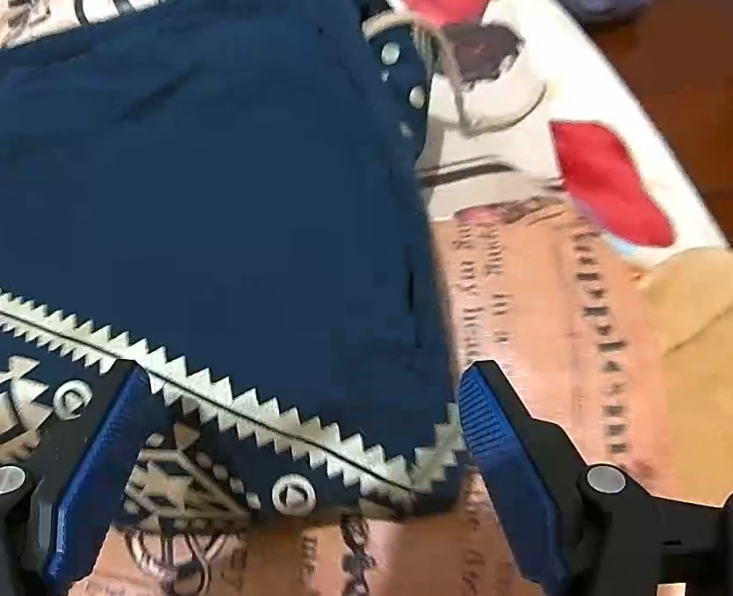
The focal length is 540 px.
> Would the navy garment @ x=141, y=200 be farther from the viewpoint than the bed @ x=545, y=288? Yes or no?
No.
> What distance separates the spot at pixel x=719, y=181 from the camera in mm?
Approximately 871 millimeters.
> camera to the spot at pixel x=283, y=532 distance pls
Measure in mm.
Approximately 167 millimeters.
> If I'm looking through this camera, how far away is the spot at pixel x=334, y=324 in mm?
Approximately 145 millimeters.
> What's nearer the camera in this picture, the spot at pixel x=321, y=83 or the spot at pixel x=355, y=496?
The spot at pixel x=355, y=496.
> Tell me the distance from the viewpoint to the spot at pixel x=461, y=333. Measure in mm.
Approximately 195 millimeters.
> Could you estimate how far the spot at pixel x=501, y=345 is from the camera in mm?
Approximately 191 millimeters.
